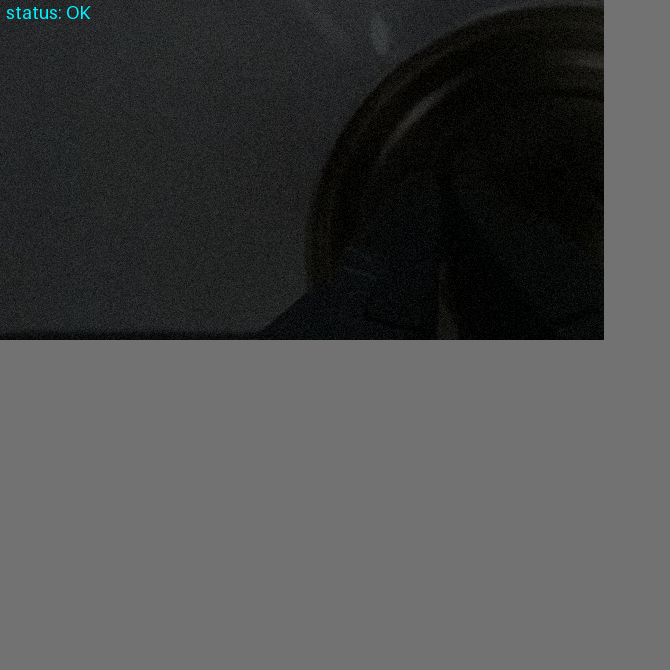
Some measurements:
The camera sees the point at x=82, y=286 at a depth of eighteen centimetres.
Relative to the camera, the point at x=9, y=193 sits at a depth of eighteen centimetres.
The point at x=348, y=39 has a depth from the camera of fifteen centimetres.
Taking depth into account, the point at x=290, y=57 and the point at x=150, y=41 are four centimetres apart.
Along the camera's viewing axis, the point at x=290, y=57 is fifteen centimetres out.
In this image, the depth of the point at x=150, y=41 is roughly sixteen centimetres.
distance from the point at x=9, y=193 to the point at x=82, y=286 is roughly three centimetres
